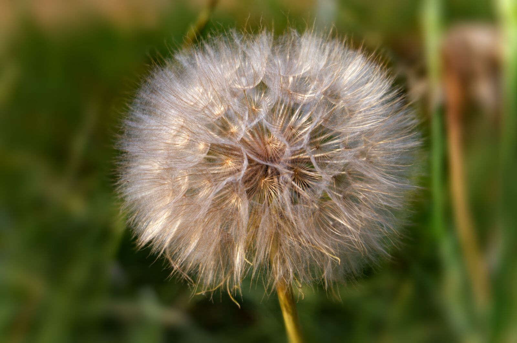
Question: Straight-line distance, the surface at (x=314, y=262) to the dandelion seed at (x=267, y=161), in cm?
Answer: Best guess: 2.0 centimetres.

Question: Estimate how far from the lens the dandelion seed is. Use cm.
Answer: That's 10.5 centimetres.

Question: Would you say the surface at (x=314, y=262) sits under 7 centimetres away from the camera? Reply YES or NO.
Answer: NO

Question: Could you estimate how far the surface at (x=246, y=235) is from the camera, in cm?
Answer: Somewhere near 10.2 centimetres.

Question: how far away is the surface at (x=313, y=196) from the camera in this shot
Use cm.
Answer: Somewhere near 10.3 centimetres.

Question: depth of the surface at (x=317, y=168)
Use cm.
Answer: Roughly 10.2 centimetres from the viewpoint.

